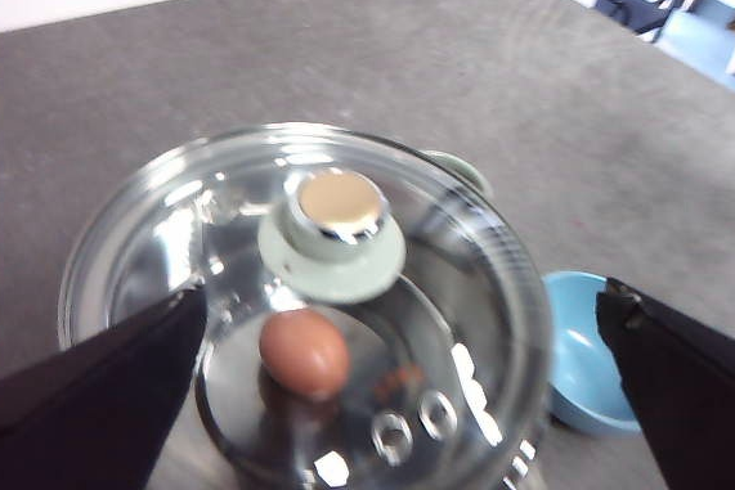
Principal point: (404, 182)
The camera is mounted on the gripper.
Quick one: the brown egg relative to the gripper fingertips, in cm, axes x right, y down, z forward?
(-5.8, 7.4, 21.0)
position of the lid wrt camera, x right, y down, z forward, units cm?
(-6.2, 1.8, 29.7)
